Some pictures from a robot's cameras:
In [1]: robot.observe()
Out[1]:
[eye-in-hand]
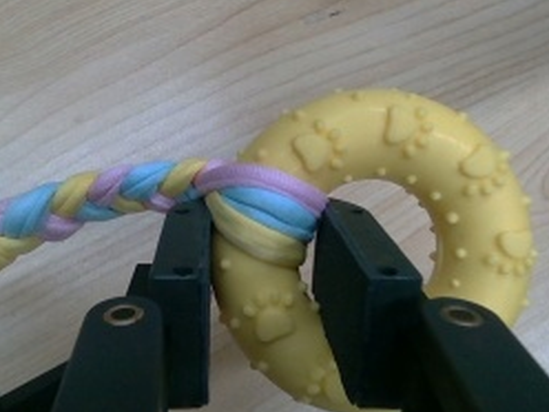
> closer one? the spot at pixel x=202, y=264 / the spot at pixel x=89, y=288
The spot at pixel x=202, y=264.
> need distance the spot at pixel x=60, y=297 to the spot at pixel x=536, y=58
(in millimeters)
Approximately 221 mm.
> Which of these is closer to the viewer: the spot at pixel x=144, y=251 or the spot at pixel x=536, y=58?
The spot at pixel x=144, y=251.
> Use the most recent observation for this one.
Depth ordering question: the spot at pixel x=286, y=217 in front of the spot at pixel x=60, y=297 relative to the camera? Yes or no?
Yes.
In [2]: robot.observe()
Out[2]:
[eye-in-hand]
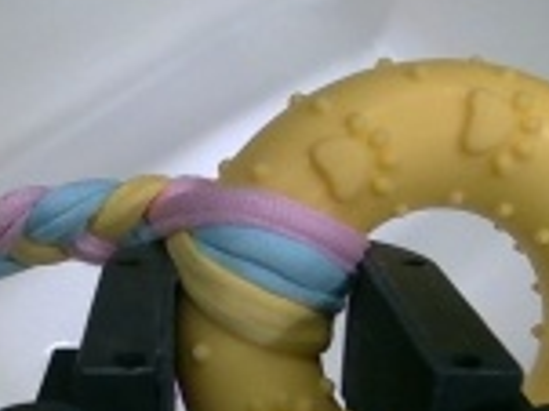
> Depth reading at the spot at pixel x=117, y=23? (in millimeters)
Approximately 289 mm.
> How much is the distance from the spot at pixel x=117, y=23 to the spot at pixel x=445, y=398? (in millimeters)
Approximately 245 mm.
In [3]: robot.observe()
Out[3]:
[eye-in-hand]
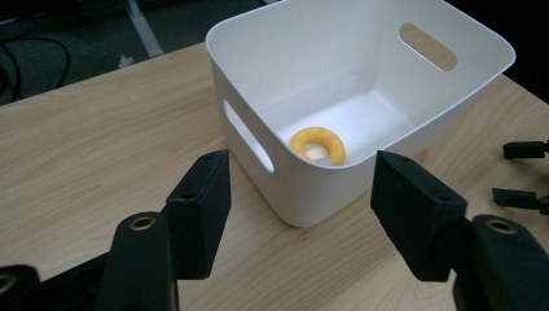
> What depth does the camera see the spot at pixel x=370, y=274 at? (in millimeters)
Approximately 290 mm.
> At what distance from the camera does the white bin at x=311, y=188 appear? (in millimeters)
Approximately 210 mm.
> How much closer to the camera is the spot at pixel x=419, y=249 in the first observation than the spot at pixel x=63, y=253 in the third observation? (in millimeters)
91 mm.
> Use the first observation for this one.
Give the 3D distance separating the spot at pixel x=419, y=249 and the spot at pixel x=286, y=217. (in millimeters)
Approximately 116 mm.
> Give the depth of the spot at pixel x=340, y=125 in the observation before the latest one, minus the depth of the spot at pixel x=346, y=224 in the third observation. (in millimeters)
-231 mm.
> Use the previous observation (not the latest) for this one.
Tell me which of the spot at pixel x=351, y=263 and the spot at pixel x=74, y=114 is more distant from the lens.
The spot at pixel x=74, y=114.
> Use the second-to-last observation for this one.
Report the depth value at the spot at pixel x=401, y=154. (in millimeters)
Approximately 85 mm.
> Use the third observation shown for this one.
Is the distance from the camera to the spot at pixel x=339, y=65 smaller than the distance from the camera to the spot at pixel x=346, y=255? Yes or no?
No.
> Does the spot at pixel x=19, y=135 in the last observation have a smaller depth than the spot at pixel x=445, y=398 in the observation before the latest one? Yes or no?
No.
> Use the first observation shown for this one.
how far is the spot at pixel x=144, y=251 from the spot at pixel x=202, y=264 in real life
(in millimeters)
Approximately 100 mm.
